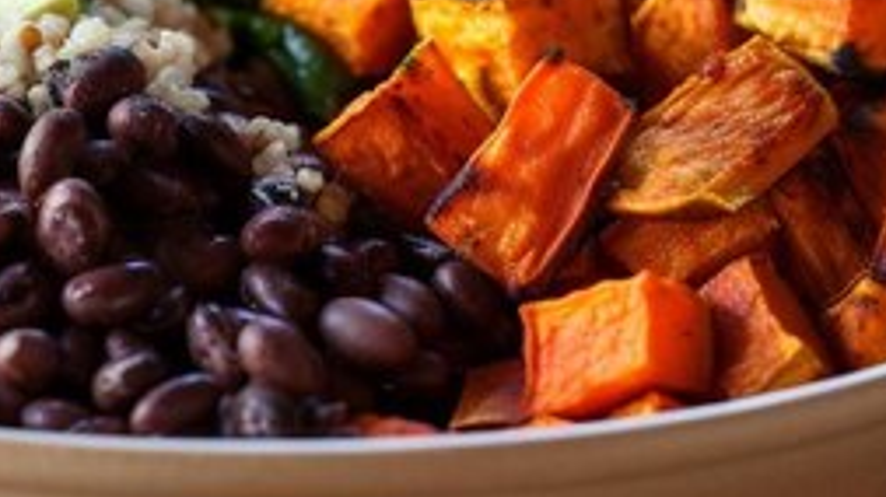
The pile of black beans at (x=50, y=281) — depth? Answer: Approximately 48.0 cm.
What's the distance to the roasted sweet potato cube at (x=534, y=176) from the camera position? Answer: Approximately 49.5 cm.
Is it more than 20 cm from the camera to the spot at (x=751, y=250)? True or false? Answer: true
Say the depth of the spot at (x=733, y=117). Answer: About 49.5 cm from the camera.
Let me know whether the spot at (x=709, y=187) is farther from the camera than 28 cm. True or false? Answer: true
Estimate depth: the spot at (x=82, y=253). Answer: Around 47.6 cm.
